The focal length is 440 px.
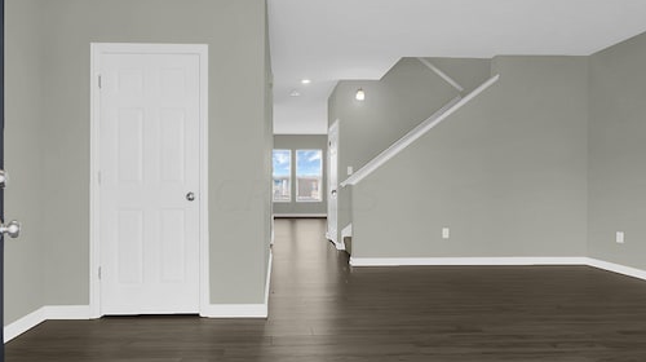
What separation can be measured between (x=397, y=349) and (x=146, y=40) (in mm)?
2840

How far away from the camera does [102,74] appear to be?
3264 millimetres

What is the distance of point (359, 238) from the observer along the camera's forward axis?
5713 mm

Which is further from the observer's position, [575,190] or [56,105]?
[575,190]

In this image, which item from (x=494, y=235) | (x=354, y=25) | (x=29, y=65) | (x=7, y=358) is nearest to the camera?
(x=7, y=358)

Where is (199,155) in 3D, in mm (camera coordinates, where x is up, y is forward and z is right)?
(193, 3333, -953)

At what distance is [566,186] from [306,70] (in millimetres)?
3872

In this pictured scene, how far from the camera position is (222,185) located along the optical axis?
334 centimetres

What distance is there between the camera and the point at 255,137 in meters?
3.37

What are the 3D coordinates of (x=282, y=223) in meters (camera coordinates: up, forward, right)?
(-1.18, 12.23, -1.15)

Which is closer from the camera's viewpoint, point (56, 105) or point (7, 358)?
point (7, 358)

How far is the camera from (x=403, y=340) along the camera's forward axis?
9.49 feet

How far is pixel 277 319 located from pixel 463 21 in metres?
3.54

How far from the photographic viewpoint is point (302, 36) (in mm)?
5094

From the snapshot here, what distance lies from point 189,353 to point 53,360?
77 centimetres

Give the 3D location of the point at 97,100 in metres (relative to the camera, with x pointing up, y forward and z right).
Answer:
(0.61, 3.26, -1.72)

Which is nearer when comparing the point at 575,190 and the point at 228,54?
the point at 228,54

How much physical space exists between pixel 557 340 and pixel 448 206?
9.70ft

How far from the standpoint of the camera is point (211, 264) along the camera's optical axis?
331cm

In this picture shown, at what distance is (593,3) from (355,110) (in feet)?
11.8

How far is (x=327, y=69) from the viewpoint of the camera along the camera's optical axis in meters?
6.51

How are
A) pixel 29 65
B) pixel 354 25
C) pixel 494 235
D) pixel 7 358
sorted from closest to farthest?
pixel 7 358 → pixel 29 65 → pixel 354 25 → pixel 494 235

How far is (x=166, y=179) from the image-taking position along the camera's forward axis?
3.32 m
